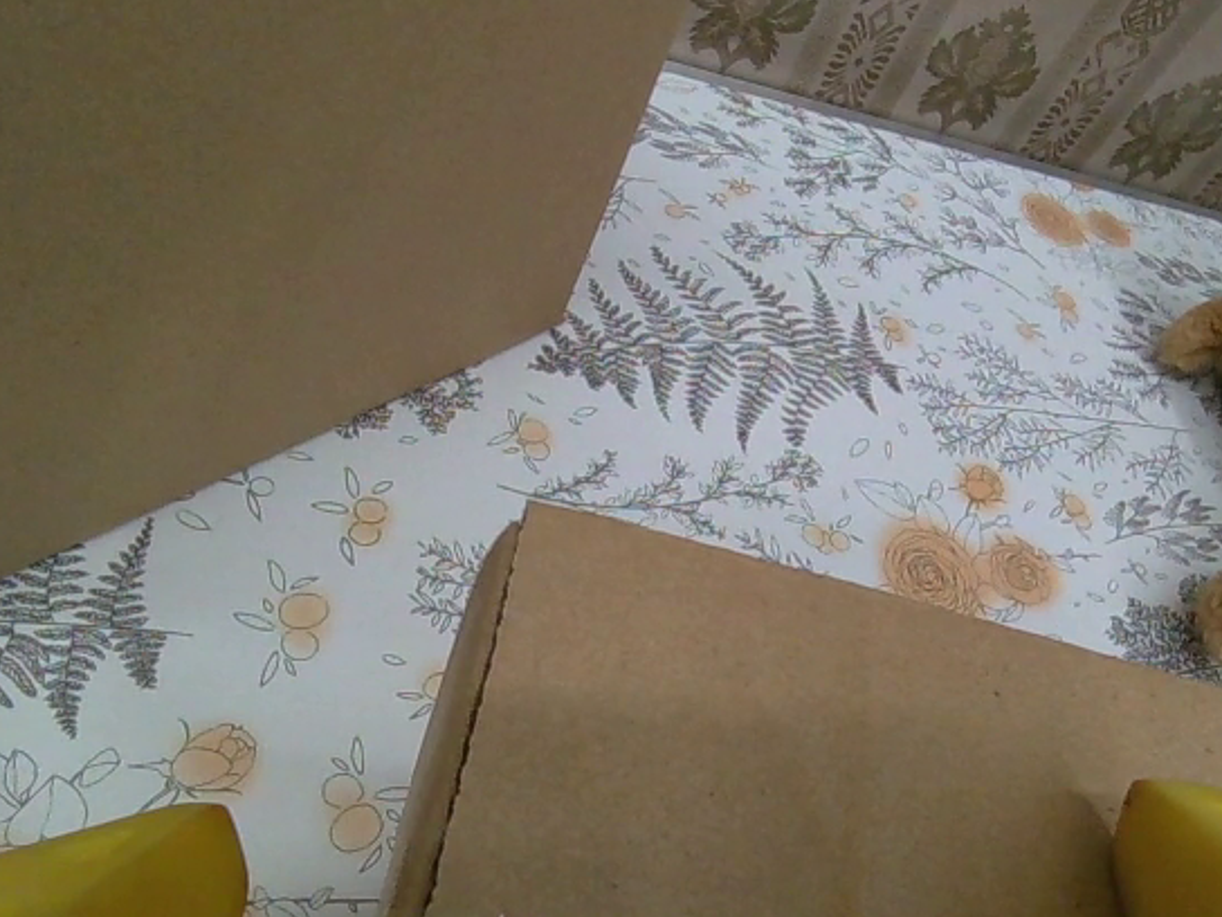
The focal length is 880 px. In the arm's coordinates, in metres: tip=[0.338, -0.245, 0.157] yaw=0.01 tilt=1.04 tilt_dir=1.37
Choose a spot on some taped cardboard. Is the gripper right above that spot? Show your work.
Taped cardboard: pixel (827, 799)
Where the gripper would land: (669, 838)
Error right in the image ≈ 0.013 m
Error up in the image ≈ 0.002 m
Image right, in the arm's axes = (cos(yaw), sin(yaw)) = (cos(0.01), sin(0.01)) = (1.000, 0.010)
Image up, in the arm's axes = (-sin(yaw), cos(yaw)) = (-0.010, 1.000)
Move = error right * image right + error up * image up = 0.013 * (1.000, 0.010) + 0.002 * (-0.010, 1.000) = (0.013, 0.002) m
Target = tip + move = (0.338, -0.245) + (0.013, 0.002) = (0.351, -0.243) m
Distance to move = sqrt(0.013^2 + 0.002^2) = 0.013 m
Lined up (within 0.02 m)? 0.013 < 0.02, so yes
